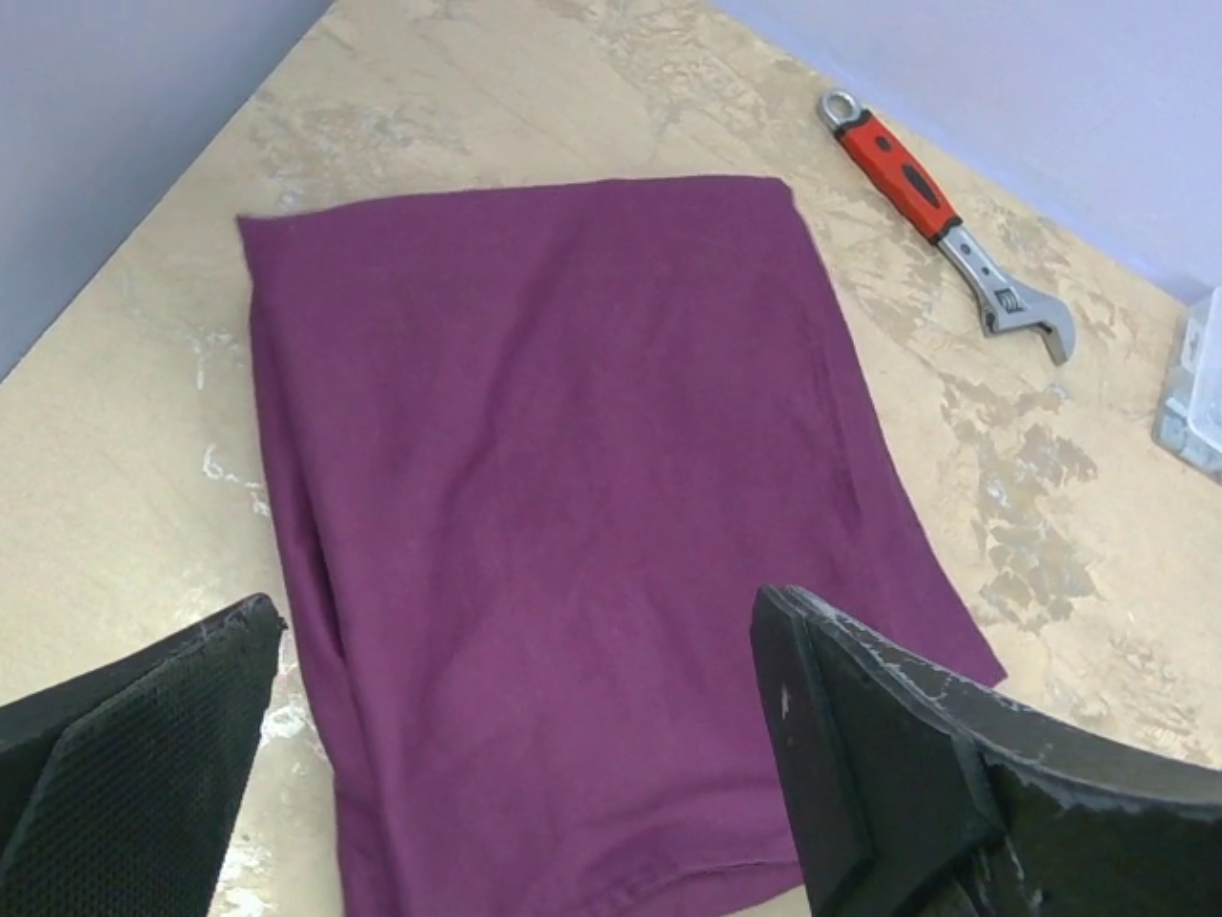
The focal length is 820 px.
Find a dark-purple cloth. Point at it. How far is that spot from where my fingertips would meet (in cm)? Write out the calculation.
Where the fingertips would meet: pixel (528, 600), depth ~ 14.8 cm
Dark-purple cloth: pixel (573, 447), depth ~ 40.7 cm
Forward = object depth - fingertip depth = 40.7 - 14.8 = 25.9 cm
Right of the fingertips ~ 0.9 cm
Down from the fingertips ~ -3.3 cm
Total distance = sqrt(forward**2 + right**2 + down**2) = sqrt(25.9**2 + 0.9**2 + (-3.3)**2) = 26.1 cm
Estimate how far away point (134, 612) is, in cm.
39.3
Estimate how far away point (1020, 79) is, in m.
0.560
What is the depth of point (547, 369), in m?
0.409
